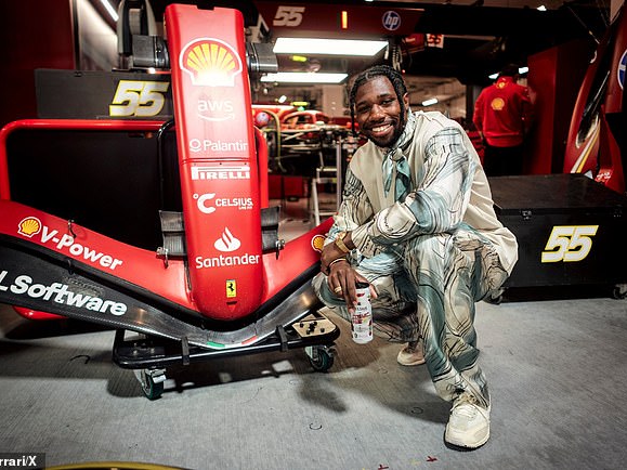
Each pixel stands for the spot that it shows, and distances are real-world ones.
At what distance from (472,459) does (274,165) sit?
4.69 metres

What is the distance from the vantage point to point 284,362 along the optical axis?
184 centimetres

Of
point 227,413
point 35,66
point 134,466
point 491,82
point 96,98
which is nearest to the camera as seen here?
point 134,466

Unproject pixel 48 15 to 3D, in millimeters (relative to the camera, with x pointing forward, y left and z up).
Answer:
(3697, 2155, 1781)

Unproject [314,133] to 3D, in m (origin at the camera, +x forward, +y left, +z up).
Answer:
(5.66, -0.01, 1.25)

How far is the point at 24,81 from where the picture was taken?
3.34 m

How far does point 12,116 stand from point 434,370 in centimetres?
339

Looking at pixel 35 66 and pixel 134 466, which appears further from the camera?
pixel 35 66

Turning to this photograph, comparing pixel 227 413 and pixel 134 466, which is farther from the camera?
pixel 227 413

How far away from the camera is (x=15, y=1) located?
3.31 meters

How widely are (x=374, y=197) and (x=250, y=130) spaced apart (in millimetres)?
485

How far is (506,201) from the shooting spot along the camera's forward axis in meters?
2.61

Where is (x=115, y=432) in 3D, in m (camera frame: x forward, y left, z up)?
(1.34, 0.58, -0.58)

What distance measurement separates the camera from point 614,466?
46.2 inches

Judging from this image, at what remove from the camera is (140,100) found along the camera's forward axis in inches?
97.2

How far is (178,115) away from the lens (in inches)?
58.2

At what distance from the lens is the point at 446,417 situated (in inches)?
56.0

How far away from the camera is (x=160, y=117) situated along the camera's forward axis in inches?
93.3

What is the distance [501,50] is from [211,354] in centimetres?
828

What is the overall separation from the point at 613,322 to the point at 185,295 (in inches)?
81.3

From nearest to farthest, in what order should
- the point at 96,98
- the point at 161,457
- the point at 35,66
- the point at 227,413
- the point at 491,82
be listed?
the point at 161,457 → the point at 227,413 → the point at 96,98 → the point at 35,66 → the point at 491,82

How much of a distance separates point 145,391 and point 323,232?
33.6 inches

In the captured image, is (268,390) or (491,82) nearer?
(268,390)
